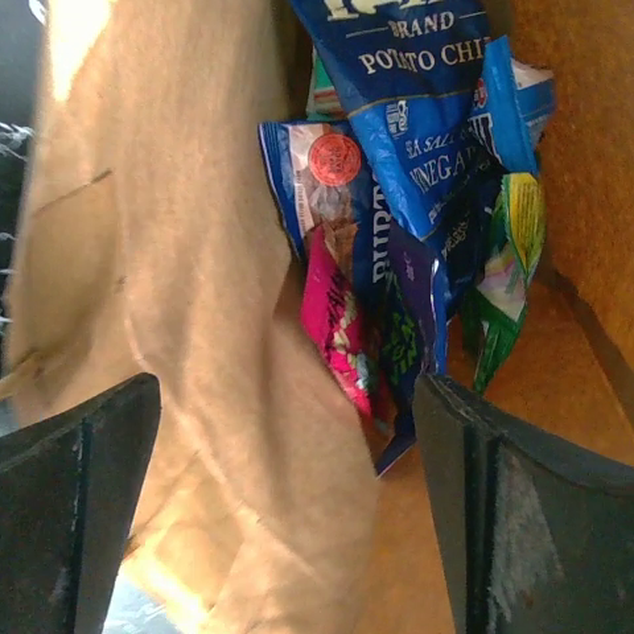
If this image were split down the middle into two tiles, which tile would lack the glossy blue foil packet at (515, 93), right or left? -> Left
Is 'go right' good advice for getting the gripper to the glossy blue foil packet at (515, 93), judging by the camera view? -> Yes
